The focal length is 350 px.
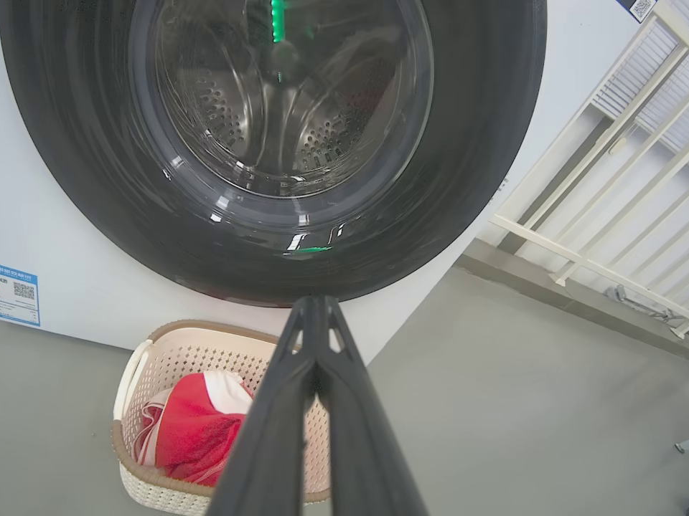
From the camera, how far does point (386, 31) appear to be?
0.359m

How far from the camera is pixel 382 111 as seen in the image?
411mm

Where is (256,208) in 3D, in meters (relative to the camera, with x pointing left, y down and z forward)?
(0.118, -0.065, 0.470)

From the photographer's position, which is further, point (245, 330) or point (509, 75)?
point (245, 330)

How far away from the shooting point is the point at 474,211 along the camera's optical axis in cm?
42.7

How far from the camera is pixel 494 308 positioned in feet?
4.975

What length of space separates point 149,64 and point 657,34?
1.824m

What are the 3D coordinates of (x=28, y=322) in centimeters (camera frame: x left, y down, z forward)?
(49.1, 10.0, 49.2)

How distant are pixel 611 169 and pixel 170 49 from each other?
1.959 m

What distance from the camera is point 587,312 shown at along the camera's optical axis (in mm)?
1912

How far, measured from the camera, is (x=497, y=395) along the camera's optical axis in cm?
100.2

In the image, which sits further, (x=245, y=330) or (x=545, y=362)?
(x=545, y=362)

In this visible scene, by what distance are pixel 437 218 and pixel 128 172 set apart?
1.176ft

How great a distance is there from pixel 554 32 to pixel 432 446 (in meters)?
0.733

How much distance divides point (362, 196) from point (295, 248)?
0.113 metres

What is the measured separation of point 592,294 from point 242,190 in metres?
2.201

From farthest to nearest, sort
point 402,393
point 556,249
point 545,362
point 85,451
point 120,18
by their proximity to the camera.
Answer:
1. point 556,249
2. point 545,362
3. point 402,393
4. point 85,451
5. point 120,18

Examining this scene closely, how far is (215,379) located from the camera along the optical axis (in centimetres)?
49.1

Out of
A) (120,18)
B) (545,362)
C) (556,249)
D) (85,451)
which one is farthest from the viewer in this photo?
(556,249)

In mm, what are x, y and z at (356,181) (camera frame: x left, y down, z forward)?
(-16, -99, 468)

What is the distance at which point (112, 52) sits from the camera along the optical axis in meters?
0.323

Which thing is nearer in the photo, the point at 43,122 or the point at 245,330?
the point at 43,122

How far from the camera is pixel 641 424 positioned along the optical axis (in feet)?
4.249
